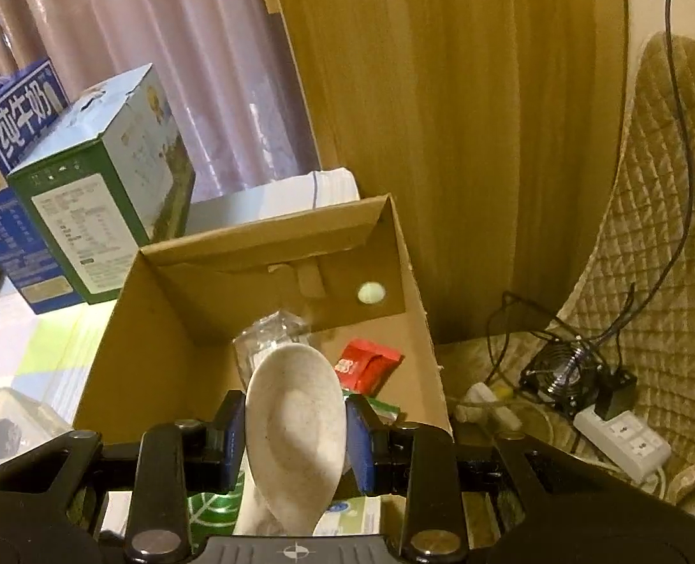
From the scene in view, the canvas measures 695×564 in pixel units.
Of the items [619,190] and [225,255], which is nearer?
[225,255]

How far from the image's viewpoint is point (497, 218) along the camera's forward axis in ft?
2.48

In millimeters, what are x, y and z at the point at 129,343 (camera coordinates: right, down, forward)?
(-161, 45, 326)

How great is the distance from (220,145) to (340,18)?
3.284 feet

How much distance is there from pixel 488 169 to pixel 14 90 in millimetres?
661

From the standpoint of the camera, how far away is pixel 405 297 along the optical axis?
0.41 metres

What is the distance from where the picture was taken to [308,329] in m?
0.43

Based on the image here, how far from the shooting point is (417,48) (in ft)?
1.83

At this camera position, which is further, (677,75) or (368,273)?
(677,75)

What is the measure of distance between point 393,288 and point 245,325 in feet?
0.45

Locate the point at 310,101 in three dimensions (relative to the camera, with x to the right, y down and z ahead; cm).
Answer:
(-4.4, -23.5, 59.1)

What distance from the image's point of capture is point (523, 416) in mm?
671

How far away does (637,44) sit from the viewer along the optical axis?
1.800ft

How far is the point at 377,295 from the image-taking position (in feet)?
1.37

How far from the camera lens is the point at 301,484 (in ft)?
0.46

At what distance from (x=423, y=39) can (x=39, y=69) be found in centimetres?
50.8

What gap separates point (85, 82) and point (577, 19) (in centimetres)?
133.2

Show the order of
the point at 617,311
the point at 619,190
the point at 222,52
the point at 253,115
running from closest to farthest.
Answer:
the point at 619,190 < the point at 617,311 < the point at 222,52 < the point at 253,115

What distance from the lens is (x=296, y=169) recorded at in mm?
1511

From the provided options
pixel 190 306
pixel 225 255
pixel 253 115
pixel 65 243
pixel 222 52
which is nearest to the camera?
pixel 225 255

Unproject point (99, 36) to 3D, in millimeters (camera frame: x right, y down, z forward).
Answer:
(-727, -755, 1168)

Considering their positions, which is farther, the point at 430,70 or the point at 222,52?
the point at 222,52

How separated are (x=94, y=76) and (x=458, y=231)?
46.79 inches
